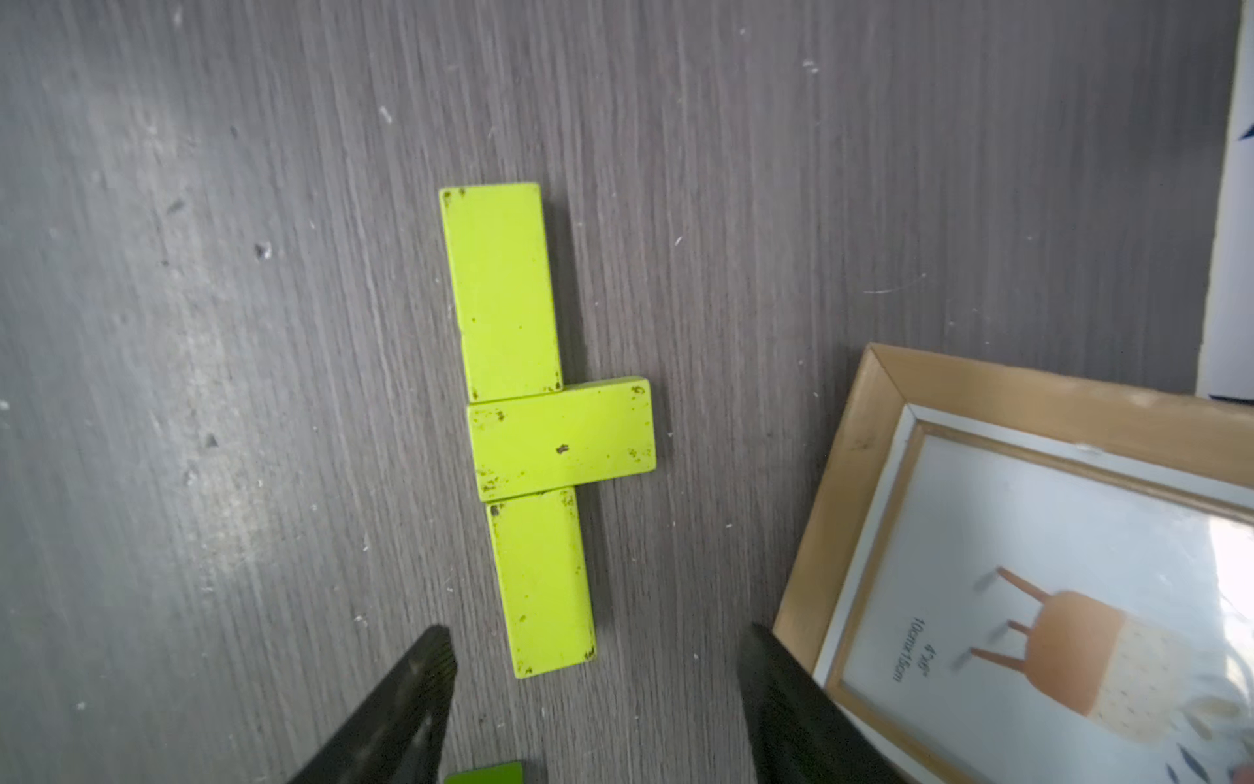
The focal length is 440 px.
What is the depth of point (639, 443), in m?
0.147
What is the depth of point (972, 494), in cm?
13.3
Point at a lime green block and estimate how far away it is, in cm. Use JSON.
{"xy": [494, 216], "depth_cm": 13.0}
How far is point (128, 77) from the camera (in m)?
0.122
